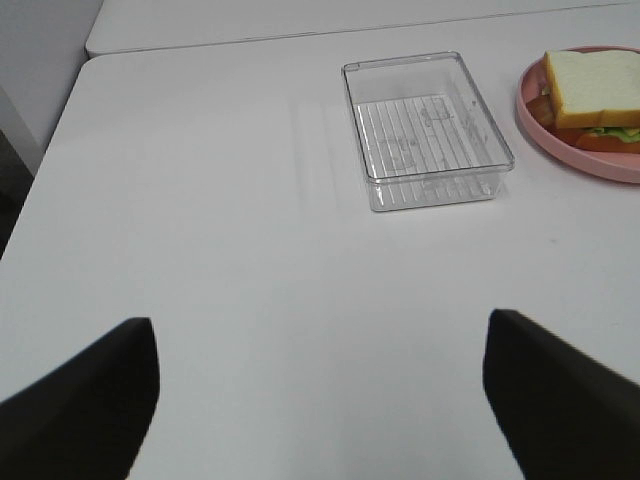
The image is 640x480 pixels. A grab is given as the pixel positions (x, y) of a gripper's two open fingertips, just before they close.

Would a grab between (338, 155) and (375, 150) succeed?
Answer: Yes

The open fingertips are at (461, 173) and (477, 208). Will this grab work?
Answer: Yes

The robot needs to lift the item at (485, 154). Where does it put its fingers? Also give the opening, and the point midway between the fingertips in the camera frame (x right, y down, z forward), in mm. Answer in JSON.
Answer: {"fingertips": [[451, 125], [501, 125]], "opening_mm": 51, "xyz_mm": [165, -96, 516]}

